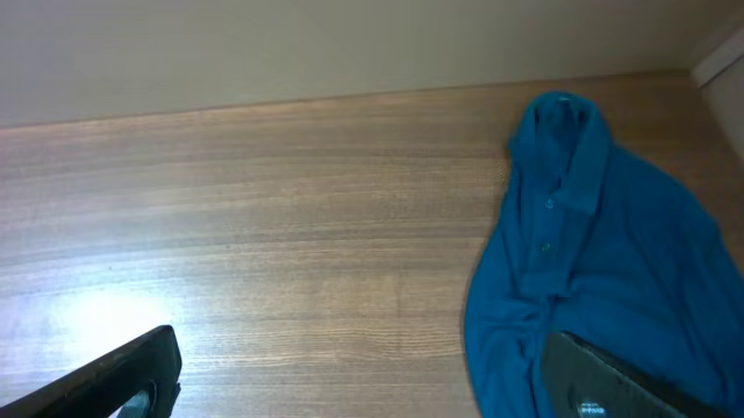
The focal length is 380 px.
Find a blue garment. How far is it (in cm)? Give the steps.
Pixel: (593, 256)
Edges: (481, 255), (729, 255)
Size in the image = 729 - 481 = 248 px
Real size ≈ 29.7 cm
Distance from the camera = focal length · real size / size in the image = 380 · 29.7 / 248 = 45.5 cm
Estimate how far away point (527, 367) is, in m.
0.400
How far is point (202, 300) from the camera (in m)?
0.468
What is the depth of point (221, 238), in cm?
50.1
